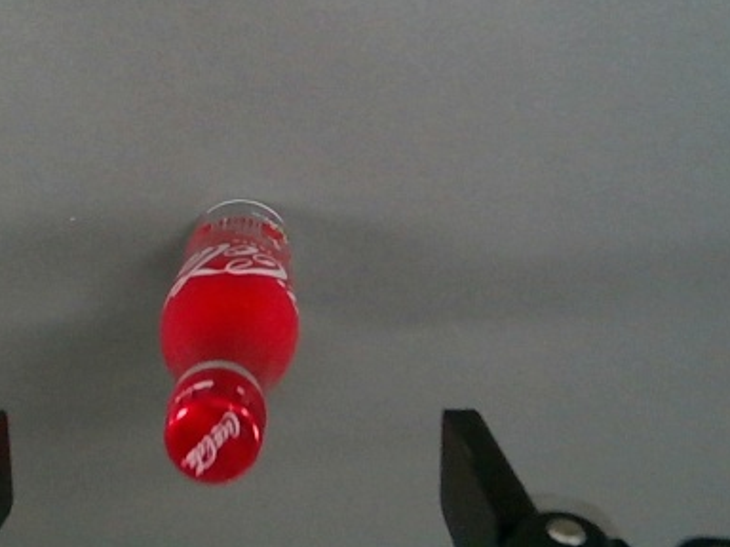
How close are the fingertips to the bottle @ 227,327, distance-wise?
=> about 75 millimetres
